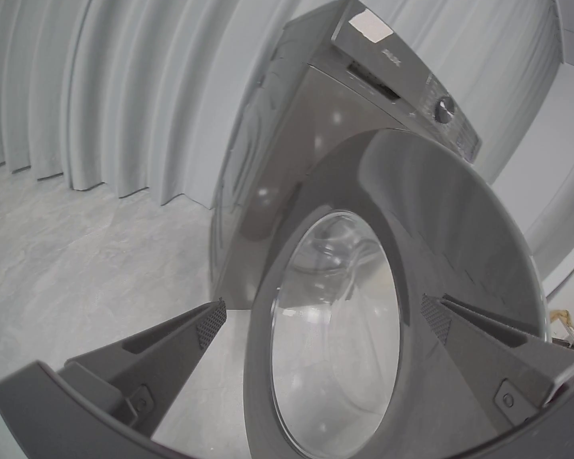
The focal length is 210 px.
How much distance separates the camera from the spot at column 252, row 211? 0.409m
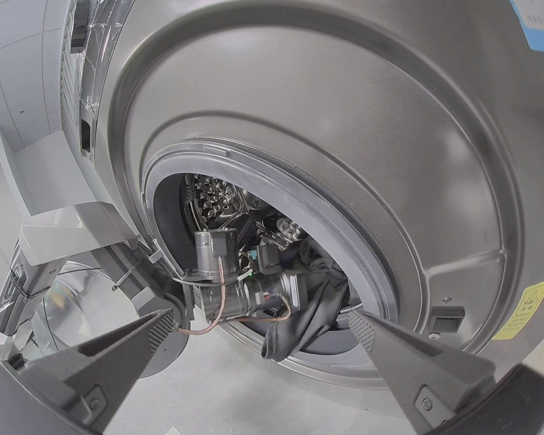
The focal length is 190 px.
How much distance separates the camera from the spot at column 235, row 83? 0.072m
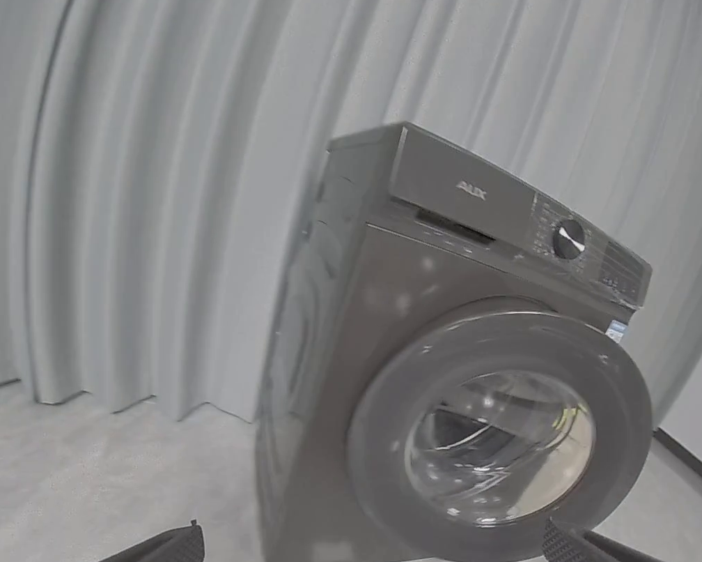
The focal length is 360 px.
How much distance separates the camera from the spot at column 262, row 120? 0.851m
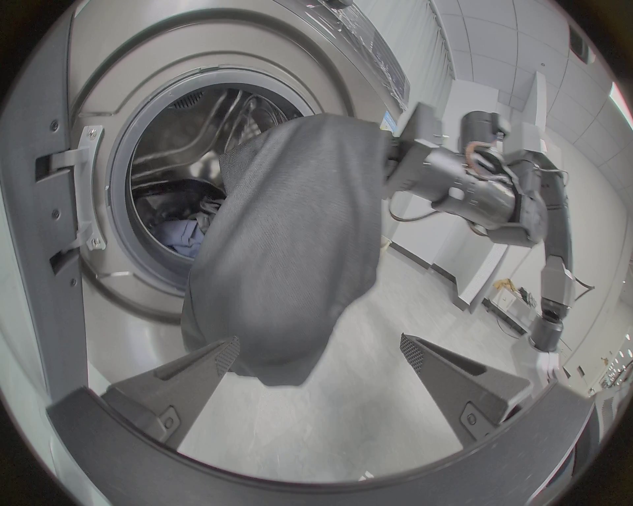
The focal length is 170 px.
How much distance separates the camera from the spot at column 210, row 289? 0.134m
